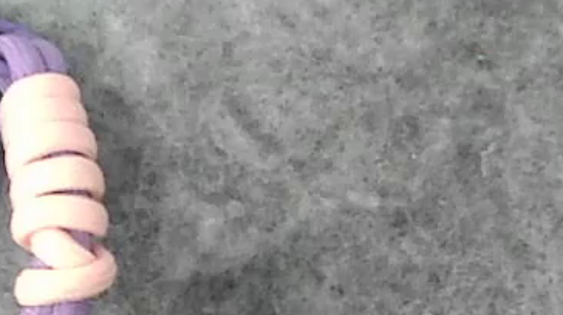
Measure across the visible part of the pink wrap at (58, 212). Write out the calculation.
Real span: about 4.0 cm
Edge pixels: (45, 74), (67, 300)
Span in the image = sqrt((67 - 45)^2 + (300 - 74)^2) = 227 px
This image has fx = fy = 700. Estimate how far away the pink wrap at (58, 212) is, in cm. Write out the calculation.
Depth = focal length * real span / span in the image = 700 * 4.0 / 227 = 12.3 cm
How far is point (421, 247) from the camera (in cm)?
13.9
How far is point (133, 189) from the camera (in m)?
0.138
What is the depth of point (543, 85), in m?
0.144
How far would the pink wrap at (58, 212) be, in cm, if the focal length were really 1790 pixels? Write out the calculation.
Depth = focal length * real span / span in the image = 1790 * 4.0 / 227 = 31.5 cm
